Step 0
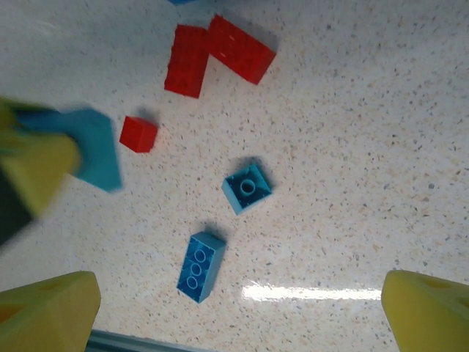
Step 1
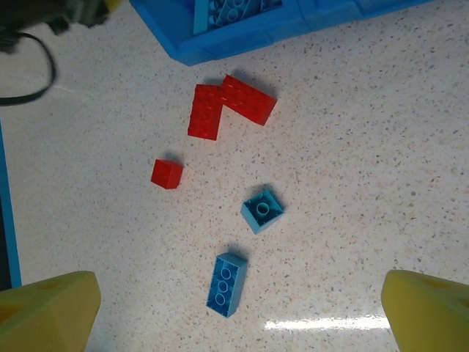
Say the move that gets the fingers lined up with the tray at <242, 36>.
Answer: Right 0.4 cm / up 7.3 cm
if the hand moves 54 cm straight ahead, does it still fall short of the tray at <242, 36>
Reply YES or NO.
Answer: NO
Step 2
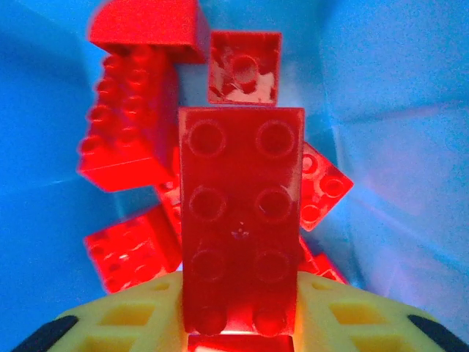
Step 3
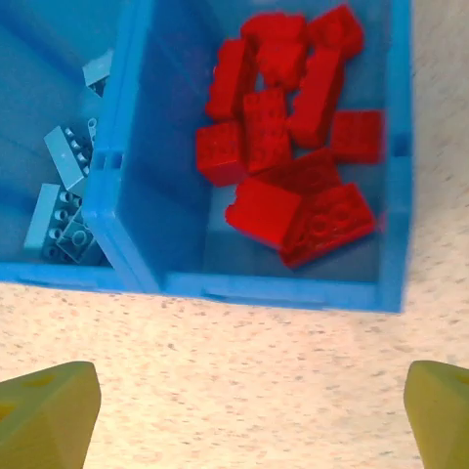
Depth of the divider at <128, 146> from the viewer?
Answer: Approximately 20.4 cm
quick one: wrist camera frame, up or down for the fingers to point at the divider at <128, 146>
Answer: Up
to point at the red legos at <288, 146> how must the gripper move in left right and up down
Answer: Right 2.8 cm / up 1.1 cm
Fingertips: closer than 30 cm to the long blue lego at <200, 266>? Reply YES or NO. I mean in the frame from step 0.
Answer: YES
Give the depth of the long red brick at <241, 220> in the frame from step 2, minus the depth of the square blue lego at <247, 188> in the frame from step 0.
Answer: -18.2 cm
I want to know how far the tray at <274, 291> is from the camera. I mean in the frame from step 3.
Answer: Approximately 21.9 cm
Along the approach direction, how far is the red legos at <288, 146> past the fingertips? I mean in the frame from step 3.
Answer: Approximately 20.3 cm
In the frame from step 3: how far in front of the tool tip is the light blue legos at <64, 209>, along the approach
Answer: Approximately 22.5 cm
